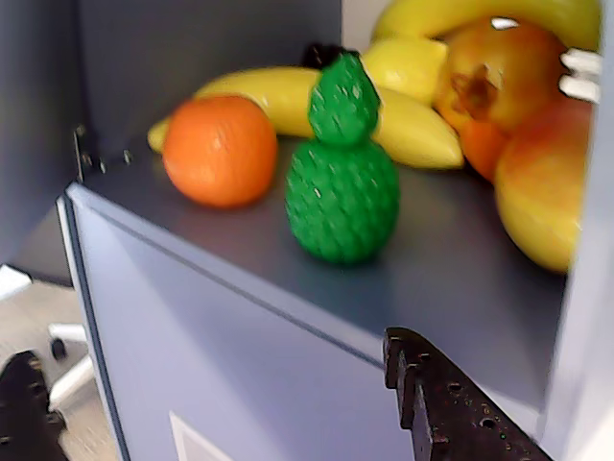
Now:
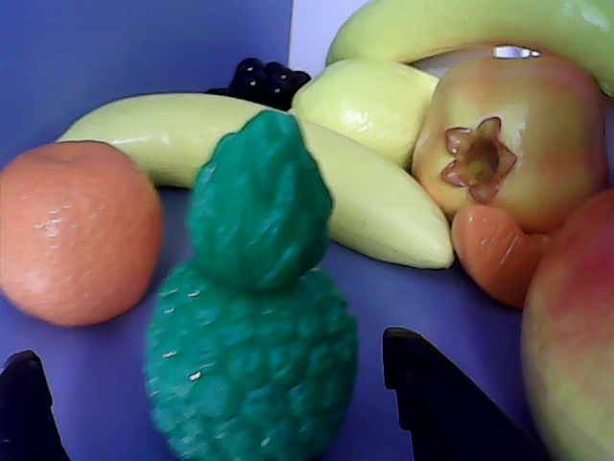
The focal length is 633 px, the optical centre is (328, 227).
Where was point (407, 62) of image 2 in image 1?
[427, 37]
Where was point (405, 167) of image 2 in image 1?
[430, 106]
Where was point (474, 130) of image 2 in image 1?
[470, 74]
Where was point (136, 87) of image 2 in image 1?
[234, 68]
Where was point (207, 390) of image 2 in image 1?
[324, 198]
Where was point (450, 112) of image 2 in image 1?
[454, 65]
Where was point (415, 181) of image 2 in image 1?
[436, 113]
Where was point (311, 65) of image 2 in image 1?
[359, 44]
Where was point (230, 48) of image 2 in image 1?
[298, 36]
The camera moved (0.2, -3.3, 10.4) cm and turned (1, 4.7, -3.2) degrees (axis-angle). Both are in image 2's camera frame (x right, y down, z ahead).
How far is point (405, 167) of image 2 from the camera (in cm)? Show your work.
Same point in image 1: (430, 106)
Lens distortion: small
Without the rotation = (430, 106) rotated by (-1, -4.7, 3.2) degrees = (383, 123)
Parallax in y = 123 - 167 = -44 px
Pixels from centre = 123 - 227 = -104 px
Depth = (focal length * move down - pixels from centre * move ahead) / parallax = (633 * (-3.3) - (-104) * 10.4) / (-44) = (-2088.9 - (-1081.6)) / (-44) = -1007.3 / (-44) = 22.9 cm
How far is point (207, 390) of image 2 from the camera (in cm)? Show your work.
Same point in image 1: (324, 198)
Lens distortion: small
Without the rotation = (324, 198) rotated by (-1, -4.7, 3.2) degrees = (273, 207)
Parallax in y = 207 - 390 = -183 px
Pixels from centre = 207 - 227 = -20 px
Depth = (focal length * move down - pixels from centre * move ahead) / parallax = (633 * (-3.3) - (-20) * 10.4) / (-183) = (-2088.9 - (-208)) / (-183) = -1880.9 / (-183) = 10.3 cm
